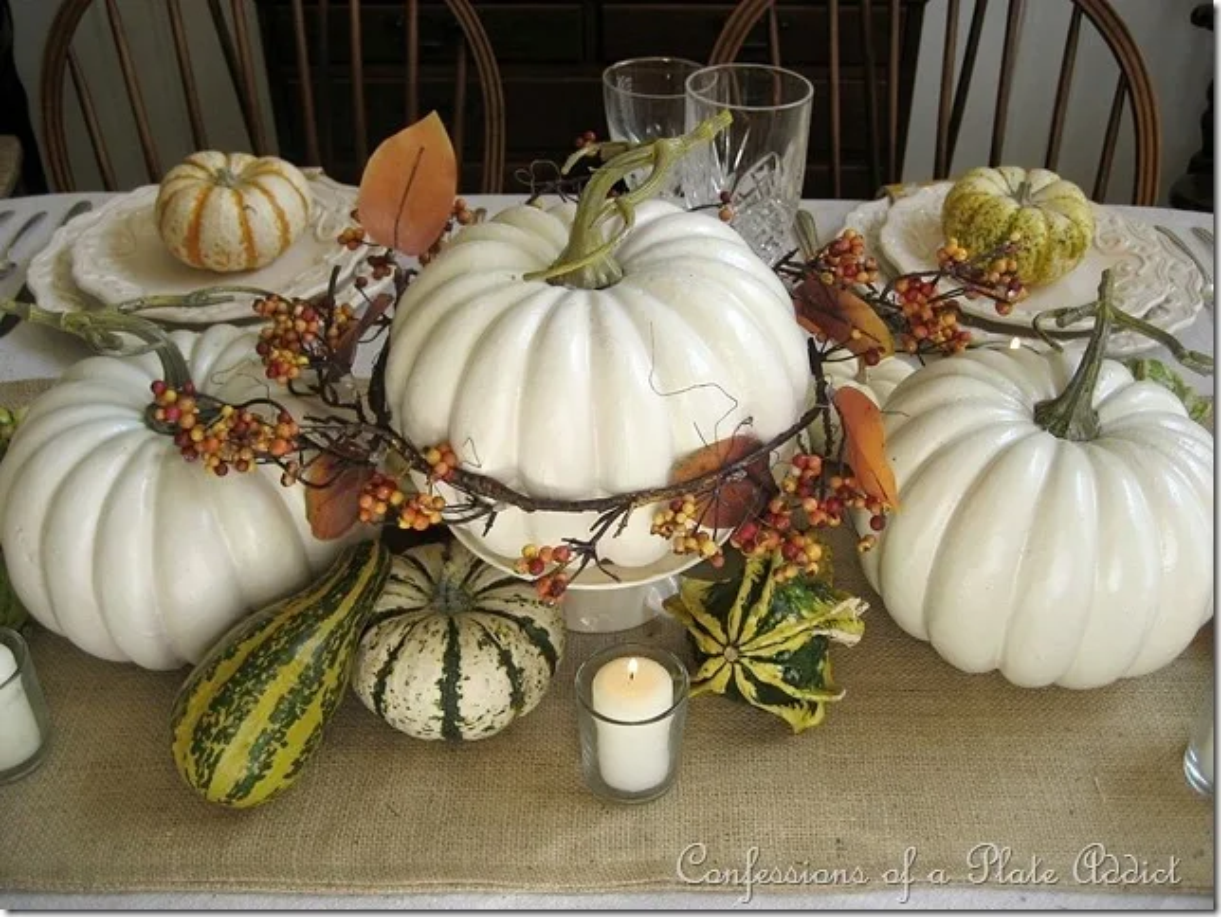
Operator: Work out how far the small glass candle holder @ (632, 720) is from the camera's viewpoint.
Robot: Somewhere near 83.6 centimeters.
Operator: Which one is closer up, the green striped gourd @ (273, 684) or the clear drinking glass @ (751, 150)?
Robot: That would be the green striped gourd.
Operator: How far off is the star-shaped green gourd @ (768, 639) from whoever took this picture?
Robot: Somewhere near 88.3 centimeters.
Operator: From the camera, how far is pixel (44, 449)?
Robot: Approximately 88.9 centimeters.
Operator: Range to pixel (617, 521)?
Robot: Somewhere near 82.1 centimeters.
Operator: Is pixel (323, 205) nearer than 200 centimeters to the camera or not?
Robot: yes
